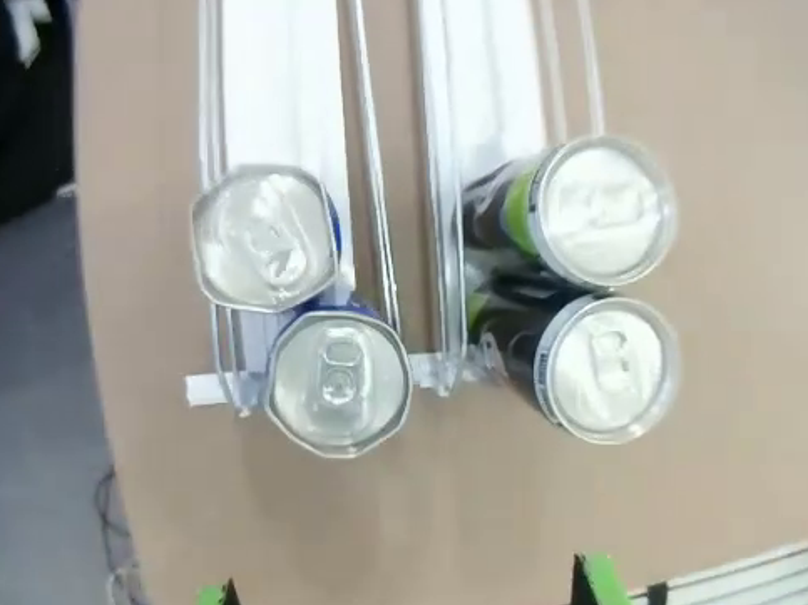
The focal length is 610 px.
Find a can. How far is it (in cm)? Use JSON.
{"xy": [266, 224], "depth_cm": 18.5}
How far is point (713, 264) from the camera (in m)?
0.357
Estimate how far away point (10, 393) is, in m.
1.191
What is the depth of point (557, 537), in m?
0.387
